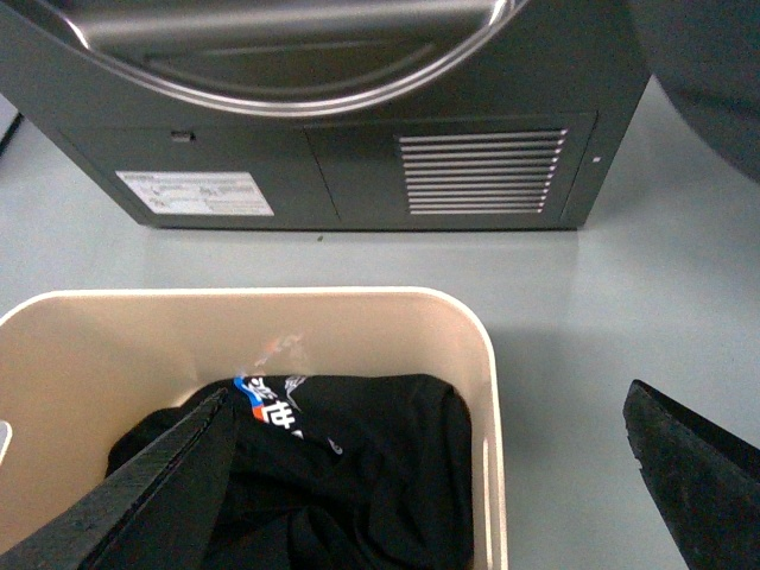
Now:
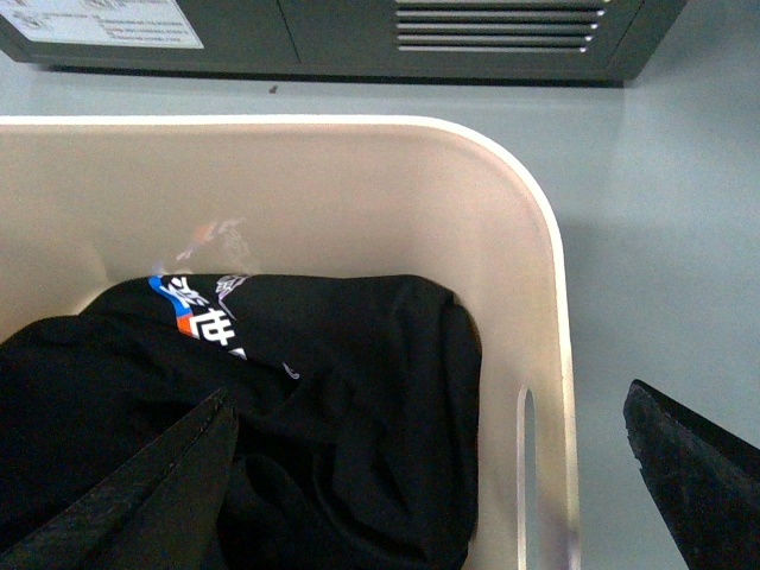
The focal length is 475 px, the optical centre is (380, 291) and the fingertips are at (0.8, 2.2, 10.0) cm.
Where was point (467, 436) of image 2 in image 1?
[464, 487]
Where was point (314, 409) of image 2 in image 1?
[354, 475]
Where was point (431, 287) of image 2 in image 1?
[437, 383]
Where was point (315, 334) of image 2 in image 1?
[354, 418]
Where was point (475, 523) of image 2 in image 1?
[472, 550]
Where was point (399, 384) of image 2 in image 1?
[416, 452]
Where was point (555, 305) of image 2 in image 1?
[493, 391]
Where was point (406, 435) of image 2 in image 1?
[421, 489]
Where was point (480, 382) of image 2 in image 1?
[471, 447]
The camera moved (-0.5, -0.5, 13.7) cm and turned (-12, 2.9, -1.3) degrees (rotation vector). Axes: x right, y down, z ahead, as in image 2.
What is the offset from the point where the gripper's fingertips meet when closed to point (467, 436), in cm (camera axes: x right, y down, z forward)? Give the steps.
Same point in image 1: (464, 487)
Lens distortion: small
With the camera's turn undone = (464, 487) rotated by (12, -2.9, 1.3) degrees = (432, 379)
Shift in y = 379 - 436 = -57 px
Pixels from centre = 379 - 291 = 88 px
Depth = (focal length * move down - pixels from centre * move ahead) / shift = (475 * (-0.5) - 88 * 13.7) / (-57) = (-237.5 - 1205.6) / (-57) = -1443.1 / (-57) = 25.3 cm
Right of the camera = (x - centre x) * depth / focal length = (467 - 380) * 25.3 / 475 = 4.6 cm
Down from the camera = (y - centre y) * depth / focal length = (436 - 291) * 25.3 / 475 = 7.7 cm
From the fingertips = (right, down, depth) - fingertips = (4.6, 7.7, 25.3) - (0.8, 2.2, 10.0) = (3.8, 5.5, 15.3) cm
Would the fingertips close on that exact spot? no
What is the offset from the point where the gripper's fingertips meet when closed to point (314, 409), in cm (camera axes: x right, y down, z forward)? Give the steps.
Same point in image 1: (354, 475)
Lens distortion: small
With the camera's turn undone = (354, 475) rotated by (12, -2.9, 1.3) degrees = (329, 367)
Shift in y = 367 - 409 = -42 px
Pixels from centre = 367 - 291 = 76 px
Depth = (focal length * move down - pixels from centre * move ahead) / shift = (475 * (-0.5) - 76 * 13.7) / (-42) = (-237.5 - 1041.2) / (-42) = -1278.7 / (-42) = 30.4 cm
Right of the camera = (x - centre x) * depth / focal length = (314 - 380) * 30.4 / 475 = -4.2 cm
Down from the camera = (y - centre y) * depth / focal length = (409 - 291) * 30.4 / 475 = 7.6 cm
From the fingertips = (right, down, depth) - fingertips = (-4.2, 7.6, 30.4) - (0.8, 2.2, 10.0) = (-5.0, 5.4, 20.4) cm
Would the fingertips close on that exact spot? no
